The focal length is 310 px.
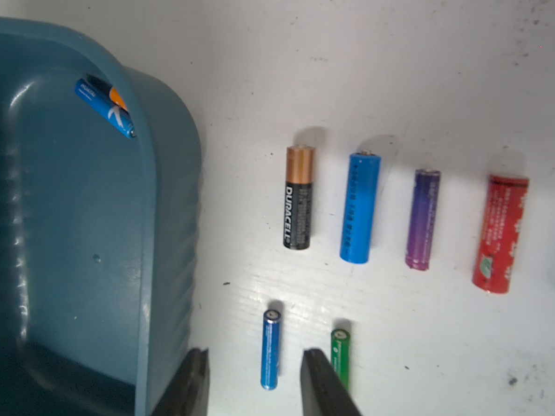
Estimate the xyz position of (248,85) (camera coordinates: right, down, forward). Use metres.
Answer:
(-0.016, -0.059, 0.157)

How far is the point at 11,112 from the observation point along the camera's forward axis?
7.19 inches

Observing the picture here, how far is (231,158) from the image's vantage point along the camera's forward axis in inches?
6.60

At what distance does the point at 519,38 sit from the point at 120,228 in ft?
0.71

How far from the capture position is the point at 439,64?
0.14m

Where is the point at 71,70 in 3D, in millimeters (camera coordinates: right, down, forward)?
(-122, -75, 169)

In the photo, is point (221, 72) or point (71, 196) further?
point (71, 196)

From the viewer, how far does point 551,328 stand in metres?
0.16

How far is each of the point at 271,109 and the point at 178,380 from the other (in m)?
0.12

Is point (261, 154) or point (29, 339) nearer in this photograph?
point (261, 154)

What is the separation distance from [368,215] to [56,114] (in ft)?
0.62

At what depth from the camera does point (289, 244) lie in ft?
0.52

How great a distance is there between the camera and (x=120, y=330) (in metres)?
0.21

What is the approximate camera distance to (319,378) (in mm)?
84

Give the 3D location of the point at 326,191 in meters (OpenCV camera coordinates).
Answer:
(0.024, -0.008, 0.163)

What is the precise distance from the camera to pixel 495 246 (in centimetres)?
14.4

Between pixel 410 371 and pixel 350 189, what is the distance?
0.323 feet

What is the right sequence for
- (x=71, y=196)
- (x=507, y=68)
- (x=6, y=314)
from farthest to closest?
1. (x=6, y=314)
2. (x=71, y=196)
3. (x=507, y=68)

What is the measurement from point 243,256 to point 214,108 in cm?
7.9

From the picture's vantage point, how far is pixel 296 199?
0.15 meters

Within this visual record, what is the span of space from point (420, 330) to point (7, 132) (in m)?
0.27

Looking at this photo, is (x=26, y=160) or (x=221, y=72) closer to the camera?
(x=221, y=72)

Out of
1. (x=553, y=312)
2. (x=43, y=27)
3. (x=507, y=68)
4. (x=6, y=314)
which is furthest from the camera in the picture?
(x=6, y=314)
